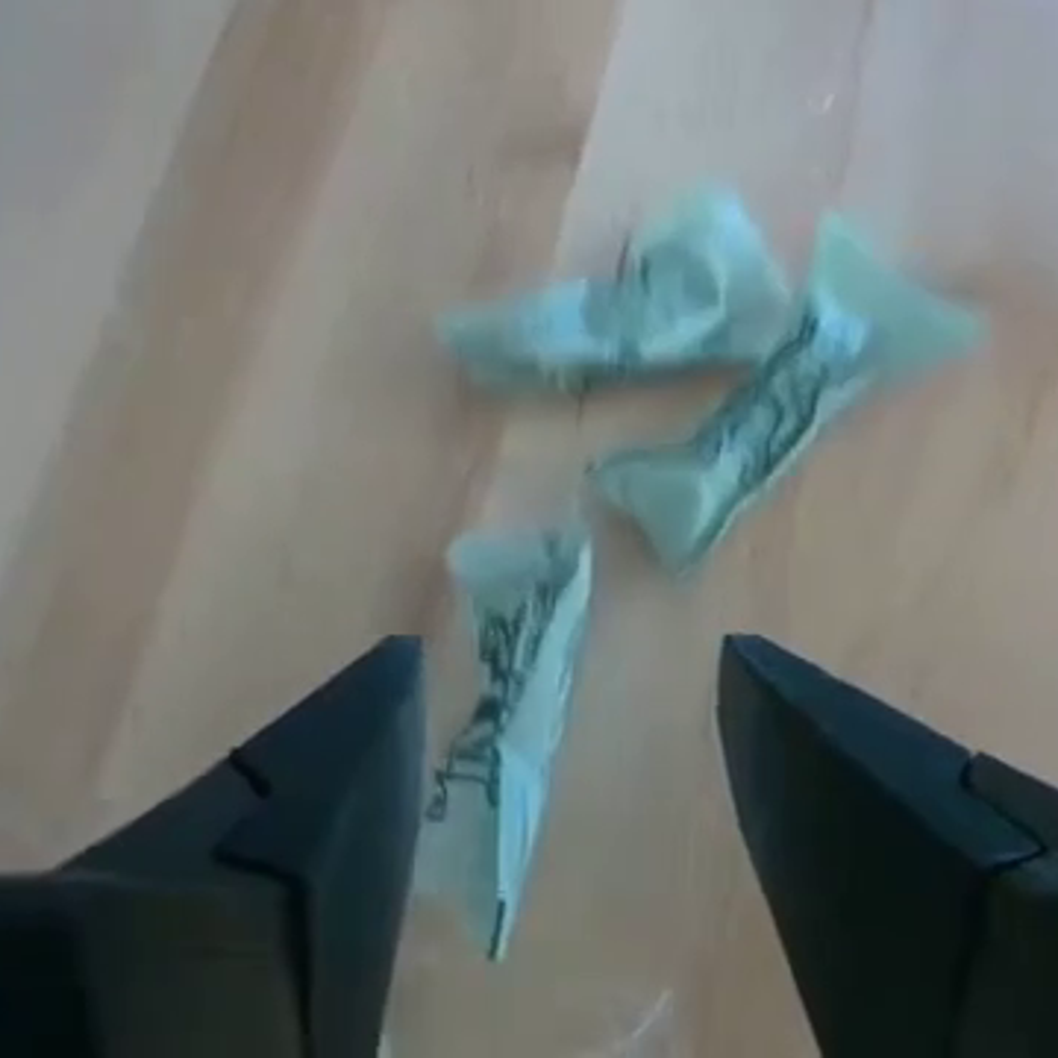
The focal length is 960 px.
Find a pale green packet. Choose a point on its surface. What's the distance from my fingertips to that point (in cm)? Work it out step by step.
Where the fingertips would meet: pixel (597, 687), depth ≈ 10.9 cm
Pale green packet: pixel (689, 312), depth ≈ 14.8 cm
Ahead = object depth - fingertip depth = 14.8 - 10.9 = 3.9 cm
Right of the fingertips ≈ 1.8 cm
Down from the fingertips ≈ -5.1 cm
Total distance = sqrt(ahead^2 + right^2 + down^2) = sqrt(3.9^2 + 1.8^2 + (-5.1)^2) = 6.7 cm
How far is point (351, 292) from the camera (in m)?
0.16
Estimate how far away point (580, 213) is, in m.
0.17
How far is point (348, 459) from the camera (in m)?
0.15
